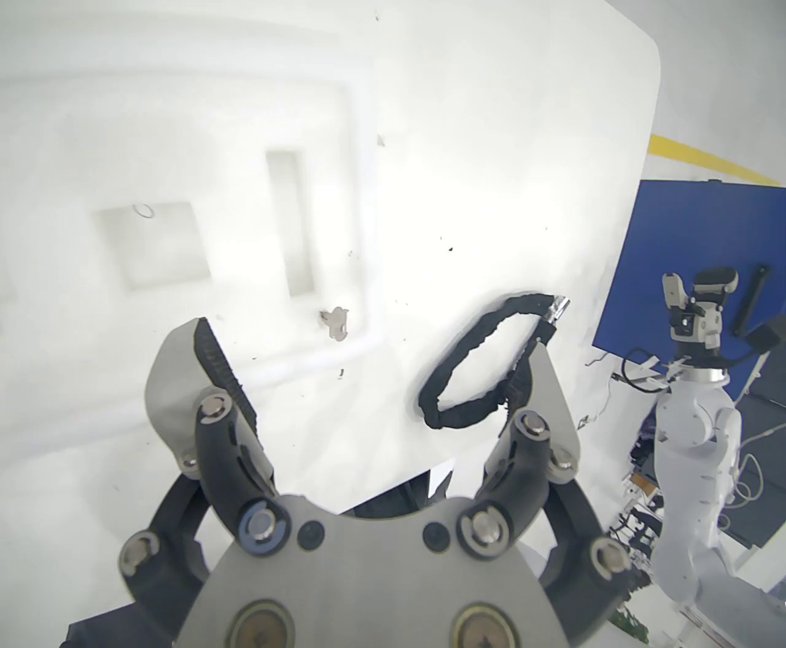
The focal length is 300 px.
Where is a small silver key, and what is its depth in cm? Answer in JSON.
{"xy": [334, 321], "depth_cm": 26.5}
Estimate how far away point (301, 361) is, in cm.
26.8
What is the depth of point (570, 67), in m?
0.295
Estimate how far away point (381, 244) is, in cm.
26.5
